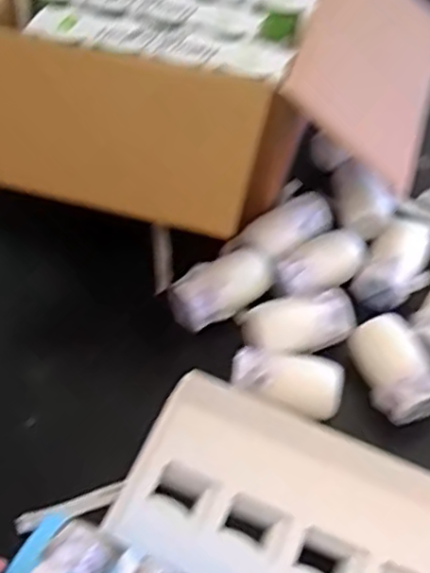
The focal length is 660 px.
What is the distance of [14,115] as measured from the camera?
0.605 m

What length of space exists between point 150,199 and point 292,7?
0.890ft

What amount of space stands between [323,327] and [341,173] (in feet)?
0.726

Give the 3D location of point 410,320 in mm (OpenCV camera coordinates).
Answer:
(197, 34, 663)

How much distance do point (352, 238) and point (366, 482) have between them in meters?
0.267

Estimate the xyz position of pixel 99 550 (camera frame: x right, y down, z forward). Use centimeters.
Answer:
(-8.3, 18.9, 47.2)

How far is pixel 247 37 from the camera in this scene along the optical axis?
65.4cm

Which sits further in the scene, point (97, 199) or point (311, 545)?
point (97, 199)

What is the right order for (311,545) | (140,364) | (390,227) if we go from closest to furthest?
(311,545) < (140,364) < (390,227)

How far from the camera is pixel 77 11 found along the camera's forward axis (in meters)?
0.677

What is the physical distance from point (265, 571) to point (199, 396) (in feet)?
0.506

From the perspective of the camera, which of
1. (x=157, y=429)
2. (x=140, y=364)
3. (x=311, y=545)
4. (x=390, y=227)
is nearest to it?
(x=311, y=545)

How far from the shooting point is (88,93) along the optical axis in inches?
23.94

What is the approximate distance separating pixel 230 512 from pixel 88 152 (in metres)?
0.341

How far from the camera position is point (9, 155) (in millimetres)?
612

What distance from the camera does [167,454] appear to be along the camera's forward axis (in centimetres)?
56.7

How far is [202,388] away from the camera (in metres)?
0.592

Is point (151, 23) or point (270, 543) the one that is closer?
point (270, 543)

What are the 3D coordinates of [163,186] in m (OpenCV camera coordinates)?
(-0.046, -0.090, 0.597)

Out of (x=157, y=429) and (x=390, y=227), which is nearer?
(x=157, y=429)

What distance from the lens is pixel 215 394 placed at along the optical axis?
0.588 m

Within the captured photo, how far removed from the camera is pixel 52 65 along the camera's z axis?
1.999 feet

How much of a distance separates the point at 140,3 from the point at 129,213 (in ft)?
0.795
